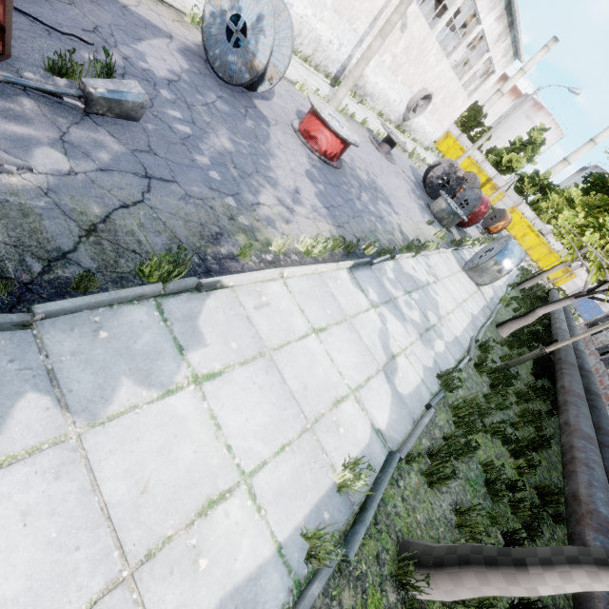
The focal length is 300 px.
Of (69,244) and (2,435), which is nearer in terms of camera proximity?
(2,435)

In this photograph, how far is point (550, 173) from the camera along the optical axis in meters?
46.0

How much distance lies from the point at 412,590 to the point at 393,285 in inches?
217

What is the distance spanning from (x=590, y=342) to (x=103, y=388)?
2547cm

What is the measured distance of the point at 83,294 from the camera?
2.78m

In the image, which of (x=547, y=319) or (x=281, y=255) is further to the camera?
(x=547, y=319)

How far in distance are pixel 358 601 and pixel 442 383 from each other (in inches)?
150

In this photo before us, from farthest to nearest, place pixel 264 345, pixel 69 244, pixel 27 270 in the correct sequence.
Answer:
pixel 264 345
pixel 69 244
pixel 27 270

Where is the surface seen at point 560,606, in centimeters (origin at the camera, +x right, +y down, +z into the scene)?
(387, 456, 460)

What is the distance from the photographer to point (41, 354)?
235 centimetres

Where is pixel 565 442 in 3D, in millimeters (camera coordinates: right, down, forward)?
(5120, 2714, 5969)

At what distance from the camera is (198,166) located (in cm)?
501

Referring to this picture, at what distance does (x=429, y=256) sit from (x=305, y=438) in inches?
360

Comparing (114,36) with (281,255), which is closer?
(281,255)

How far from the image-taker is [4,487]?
1871mm

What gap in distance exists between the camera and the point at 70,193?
10.7ft

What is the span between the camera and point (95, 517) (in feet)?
6.72

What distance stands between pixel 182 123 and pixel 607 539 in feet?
29.1

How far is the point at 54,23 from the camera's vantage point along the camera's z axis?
4.63 metres

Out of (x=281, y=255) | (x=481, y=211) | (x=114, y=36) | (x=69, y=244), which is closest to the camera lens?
(x=69, y=244)

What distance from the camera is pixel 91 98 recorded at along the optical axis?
3.94 m

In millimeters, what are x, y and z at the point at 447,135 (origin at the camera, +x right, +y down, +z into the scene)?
(20341, -23990, 43250)

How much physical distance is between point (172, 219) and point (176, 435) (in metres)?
2.71
